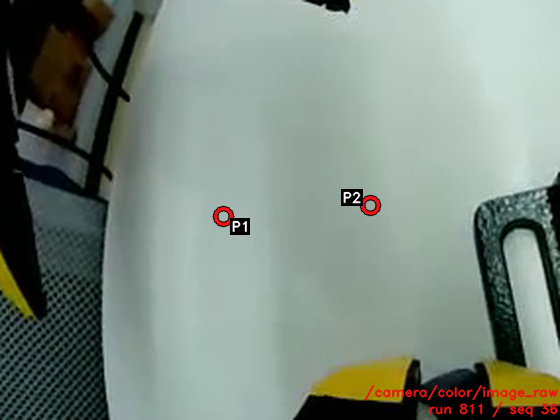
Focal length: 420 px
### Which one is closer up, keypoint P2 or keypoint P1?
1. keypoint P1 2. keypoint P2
2

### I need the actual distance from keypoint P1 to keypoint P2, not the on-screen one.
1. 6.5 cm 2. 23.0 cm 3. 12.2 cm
1

